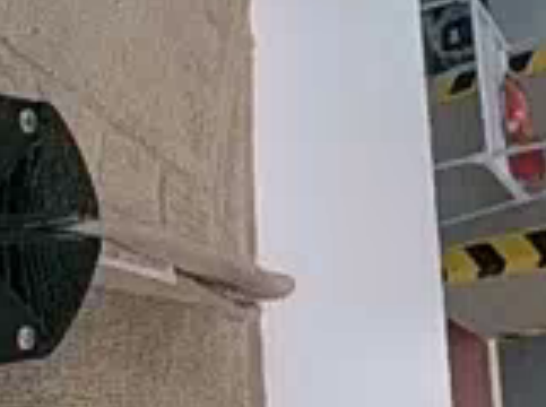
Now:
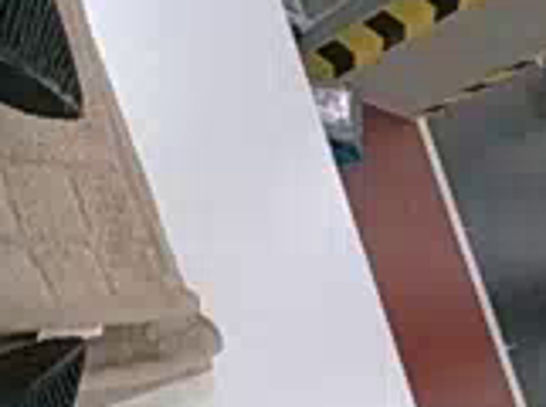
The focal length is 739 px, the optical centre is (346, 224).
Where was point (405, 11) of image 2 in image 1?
[509, 250]
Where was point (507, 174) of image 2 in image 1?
out of view
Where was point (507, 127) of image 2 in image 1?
out of view
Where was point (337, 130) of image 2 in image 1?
hidden
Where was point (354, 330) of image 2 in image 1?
out of view
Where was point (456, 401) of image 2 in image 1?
out of view
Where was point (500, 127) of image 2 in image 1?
out of view
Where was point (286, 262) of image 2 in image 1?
out of view
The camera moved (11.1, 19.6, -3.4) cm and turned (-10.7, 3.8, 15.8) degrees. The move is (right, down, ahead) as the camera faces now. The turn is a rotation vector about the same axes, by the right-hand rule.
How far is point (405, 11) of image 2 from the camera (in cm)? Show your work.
Same point in image 1: (509, 250)
Lens distortion: small
Without the rotation = (509, 250) rotated by (10.7, -3.8, -15.8) degrees = (443, 74)
Shift in y = 74 - 11 = 63 px
Pixels from centre = 74 - 224 = -150 px
Depth = (focal length * move down - pixels from centre * move ahead) / shift = (739 * 19.6 - (-150) * (-3.4)) / 63 = (14484.4 - 510) / 63 = 13974.4 / 63 = 221.8 cm
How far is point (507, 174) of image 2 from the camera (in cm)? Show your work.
Same point in image 1: out of view, so can't triangulate
Depth ~ 411.5 cm
